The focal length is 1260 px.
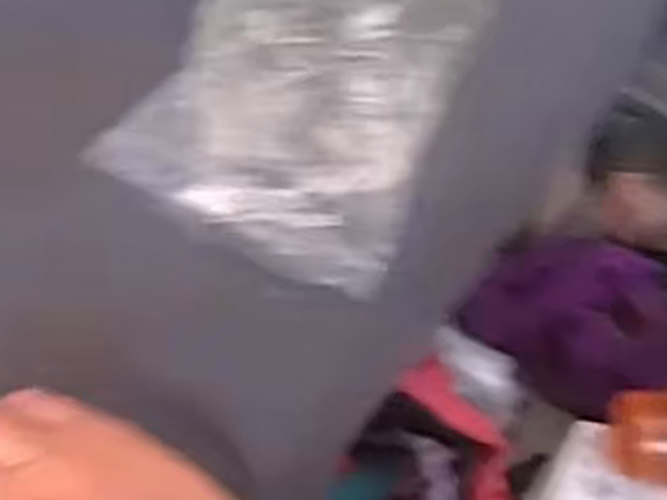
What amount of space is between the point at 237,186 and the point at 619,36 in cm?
24.0

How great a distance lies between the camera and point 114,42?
0.640 m

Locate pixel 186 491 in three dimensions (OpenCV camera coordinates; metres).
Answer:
(-0.043, 0.072, 0.369)

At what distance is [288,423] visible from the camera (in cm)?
42.6

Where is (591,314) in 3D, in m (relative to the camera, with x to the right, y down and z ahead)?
(0.195, 0.050, 0.975)

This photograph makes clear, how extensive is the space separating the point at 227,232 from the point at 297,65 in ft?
0.254

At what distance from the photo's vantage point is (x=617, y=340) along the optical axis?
38.61 inches

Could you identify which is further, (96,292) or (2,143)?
(2,143)

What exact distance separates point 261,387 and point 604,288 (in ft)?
1.933

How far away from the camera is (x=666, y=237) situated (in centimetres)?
104.5

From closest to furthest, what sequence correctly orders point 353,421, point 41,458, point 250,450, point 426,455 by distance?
point 41,458
point 250,450
point 353,421
point 426,455

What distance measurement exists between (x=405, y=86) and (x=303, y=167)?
0.050m

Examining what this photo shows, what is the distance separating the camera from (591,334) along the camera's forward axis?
97.7 centimetres

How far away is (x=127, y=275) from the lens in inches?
17.37

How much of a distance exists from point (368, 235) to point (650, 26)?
22.5 cm

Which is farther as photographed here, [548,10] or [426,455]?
[426,455]

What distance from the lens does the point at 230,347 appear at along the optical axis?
0.435 meters

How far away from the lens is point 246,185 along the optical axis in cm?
46.0

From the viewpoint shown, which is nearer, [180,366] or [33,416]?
[33,416]

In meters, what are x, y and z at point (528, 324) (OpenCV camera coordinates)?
(0.147, 0.057, 0.969)

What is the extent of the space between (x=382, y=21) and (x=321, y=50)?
0.027 metres

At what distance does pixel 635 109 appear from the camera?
1014 millimetres

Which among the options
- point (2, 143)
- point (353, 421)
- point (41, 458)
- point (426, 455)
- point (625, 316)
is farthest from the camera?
point (625, 316)
